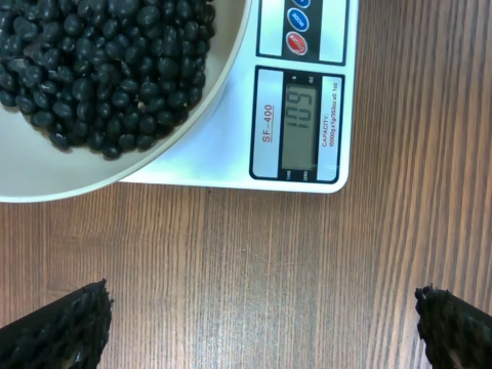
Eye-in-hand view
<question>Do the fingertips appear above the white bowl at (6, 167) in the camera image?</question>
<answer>no</answer>
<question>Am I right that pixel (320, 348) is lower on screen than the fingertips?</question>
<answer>yes</answer>
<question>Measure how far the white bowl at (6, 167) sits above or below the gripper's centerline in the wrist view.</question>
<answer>up: 1.5 centimetres</answer>
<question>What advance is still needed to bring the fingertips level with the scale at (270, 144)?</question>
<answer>12.0 centimetres</answer>
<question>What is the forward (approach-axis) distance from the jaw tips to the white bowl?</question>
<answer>6.3 centimetres</answer>
